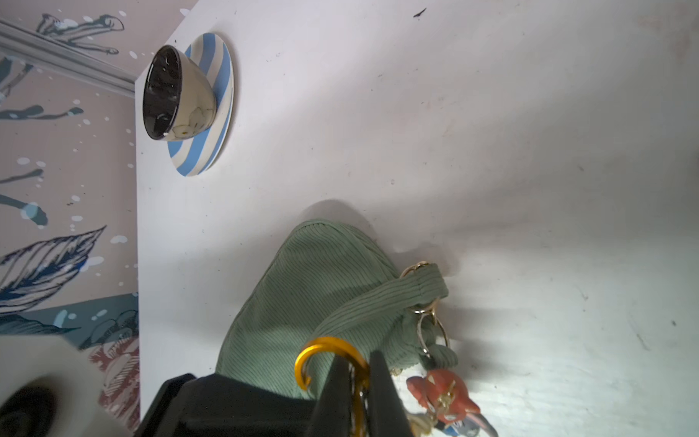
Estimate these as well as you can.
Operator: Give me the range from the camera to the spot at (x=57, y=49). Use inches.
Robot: About 19.9 inches.
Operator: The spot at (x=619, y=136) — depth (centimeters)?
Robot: About 13.7 centimeters.
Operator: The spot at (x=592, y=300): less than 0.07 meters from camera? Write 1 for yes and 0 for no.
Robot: 0
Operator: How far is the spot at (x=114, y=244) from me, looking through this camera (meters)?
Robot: About 0.563 meters.
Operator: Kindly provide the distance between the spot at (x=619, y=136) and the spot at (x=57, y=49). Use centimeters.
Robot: About 83.6 centimeters.
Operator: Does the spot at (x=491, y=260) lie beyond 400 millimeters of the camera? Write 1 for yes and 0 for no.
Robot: 0
